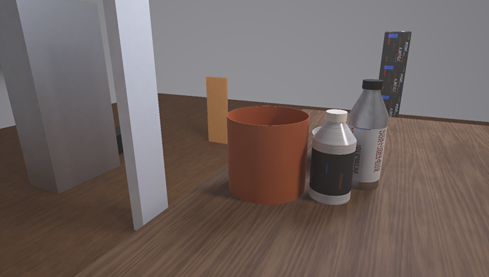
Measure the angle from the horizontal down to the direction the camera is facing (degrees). 18
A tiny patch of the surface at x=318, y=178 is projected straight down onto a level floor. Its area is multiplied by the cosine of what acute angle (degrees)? 90
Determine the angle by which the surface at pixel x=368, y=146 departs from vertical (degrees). 0
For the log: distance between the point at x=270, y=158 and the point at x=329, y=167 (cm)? 8.8
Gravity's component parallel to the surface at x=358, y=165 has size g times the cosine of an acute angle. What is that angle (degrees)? 0
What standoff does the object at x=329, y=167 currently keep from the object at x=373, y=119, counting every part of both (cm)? 1.6
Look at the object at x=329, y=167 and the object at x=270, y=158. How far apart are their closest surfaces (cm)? 0.7
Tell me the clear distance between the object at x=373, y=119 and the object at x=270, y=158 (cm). 7.0
